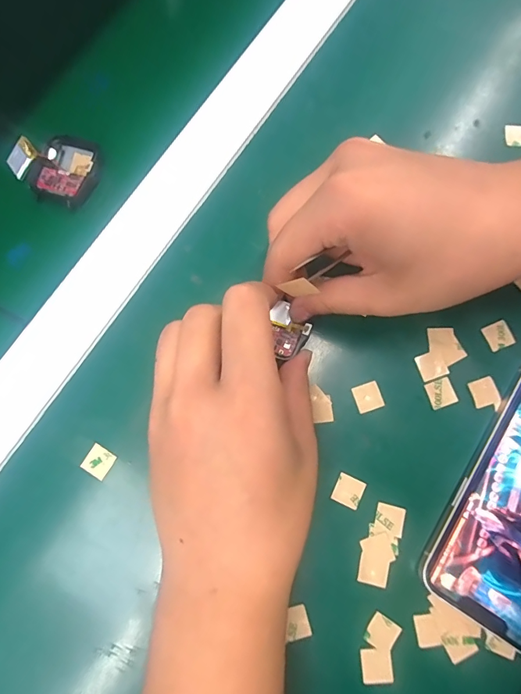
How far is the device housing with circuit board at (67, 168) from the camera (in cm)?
27.1
